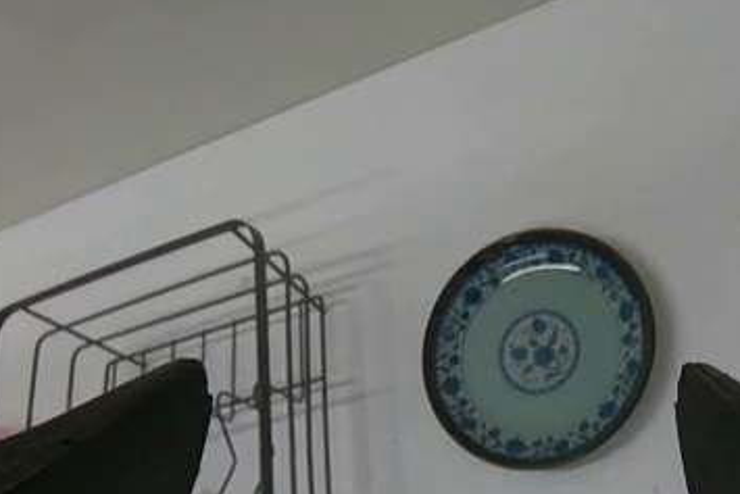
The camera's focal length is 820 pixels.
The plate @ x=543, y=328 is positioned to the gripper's right.
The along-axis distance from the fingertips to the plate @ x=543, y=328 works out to 0.22 m.
